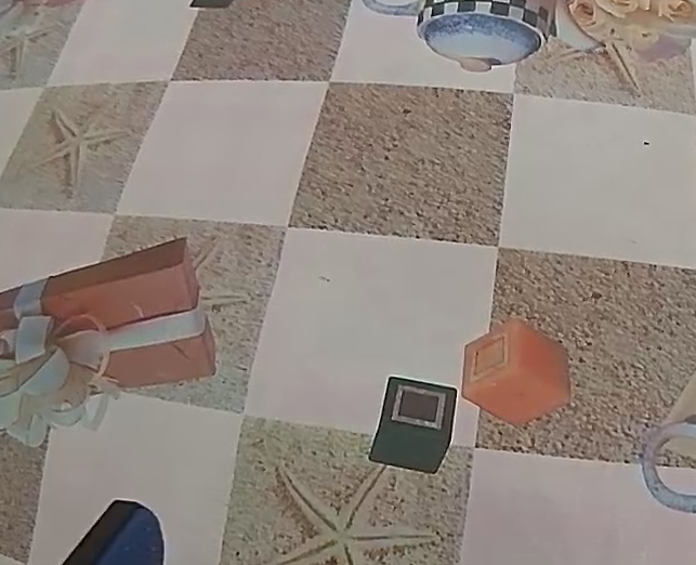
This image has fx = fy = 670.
When you look at this photo, can you tell me which of the two, the table at <422, 157> or pixel <402, 525>, is positioned farther away from the camera that took it?
the table at <422, 157>

Distance from camera to pixel <187, 226>: does it exceed 49 cm? Write 1 for yes and 0 for no.
0

What distance is pixel <412, 345> from the camera at?
19.0 cm

closer one? pixel <204, 63> / pixel <431, 347>
pixel <431, 347>

How far away from the viewer does pixel <154, 379> sit?
19.9 cm

Compute the depth of pixel <587, 70> in camera coordinates.
22.0 cm

